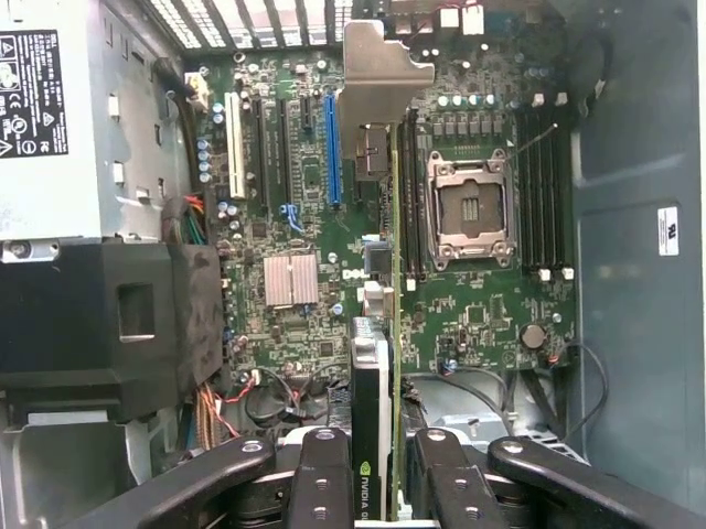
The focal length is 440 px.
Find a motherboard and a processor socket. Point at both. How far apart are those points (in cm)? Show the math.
Motherboard: at (300, 228), depth ≈ 37.3 cm
Processor socket: at (469, 193), depth ≈ 37.4 cm
Gap in the image plane ≈ 14.8 cm
Depth gap = 37.4 − 37.3 = 0.1 cm
Total distance = √(gap in the image plane² + depth gap²) = √(14.8² + 0.1²) = 14.8 cm
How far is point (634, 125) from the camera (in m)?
0.298
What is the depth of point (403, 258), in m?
0.374
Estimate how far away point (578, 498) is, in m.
0.084
